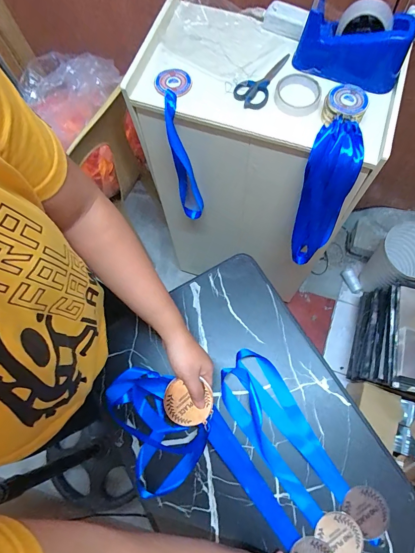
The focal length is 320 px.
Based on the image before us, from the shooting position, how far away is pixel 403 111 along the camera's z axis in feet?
3.441

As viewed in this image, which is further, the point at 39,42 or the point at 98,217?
the point at 39,42

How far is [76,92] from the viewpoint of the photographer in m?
0.864

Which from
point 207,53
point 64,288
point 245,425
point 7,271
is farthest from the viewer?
point 207,53

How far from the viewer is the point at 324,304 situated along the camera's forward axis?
53.43 inches

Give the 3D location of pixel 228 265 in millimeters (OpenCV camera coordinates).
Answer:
(46, -21, 671)

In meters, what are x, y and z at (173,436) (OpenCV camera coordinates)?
(-0.058, 0.285, 0.548)

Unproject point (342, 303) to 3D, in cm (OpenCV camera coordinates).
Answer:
(59.5, 12.4, 134.1)

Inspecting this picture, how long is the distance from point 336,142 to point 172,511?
718 millimetres

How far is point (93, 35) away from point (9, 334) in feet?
4.006

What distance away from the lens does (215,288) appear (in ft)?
2.138

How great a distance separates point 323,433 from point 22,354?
0.490 metres

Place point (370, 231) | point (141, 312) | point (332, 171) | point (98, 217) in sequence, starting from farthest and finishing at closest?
point (370, 231) > point (332, 171) > point (141, 312) > point (98, 217)

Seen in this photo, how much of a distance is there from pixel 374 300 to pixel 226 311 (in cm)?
79.6

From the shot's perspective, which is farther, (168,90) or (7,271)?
(168,90)

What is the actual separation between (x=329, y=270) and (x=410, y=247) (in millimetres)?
384

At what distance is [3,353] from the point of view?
0.278 m

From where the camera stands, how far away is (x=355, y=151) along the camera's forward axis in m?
0.605

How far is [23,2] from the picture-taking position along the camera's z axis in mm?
1153

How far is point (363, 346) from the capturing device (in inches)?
44.98

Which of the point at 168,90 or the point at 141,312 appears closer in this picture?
the point at 141,312

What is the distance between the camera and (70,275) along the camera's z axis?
35.6 cm

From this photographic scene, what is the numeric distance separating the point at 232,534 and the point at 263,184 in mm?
757
